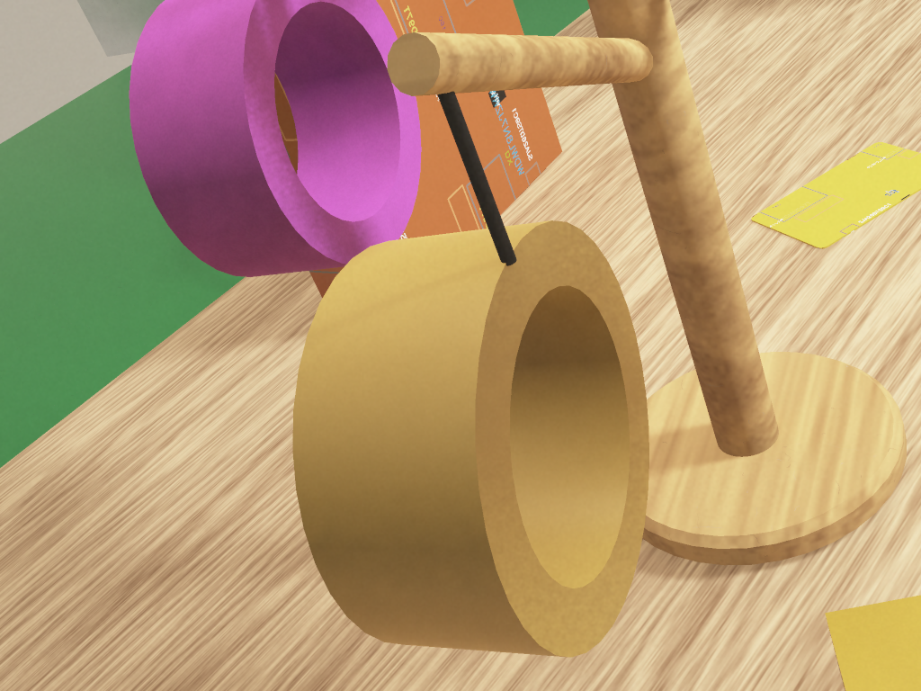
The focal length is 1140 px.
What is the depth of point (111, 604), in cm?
49.7
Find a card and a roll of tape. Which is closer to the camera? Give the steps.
Card: at (845, 196), depth ≈ 56.0 cm
Roll of tape: at (443, 442), depth ≈ 24.4 cm
Comparison: 24.4 < 56.0
Closer to the camera: roll of tape
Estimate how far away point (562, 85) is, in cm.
28.7
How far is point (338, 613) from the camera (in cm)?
44.2
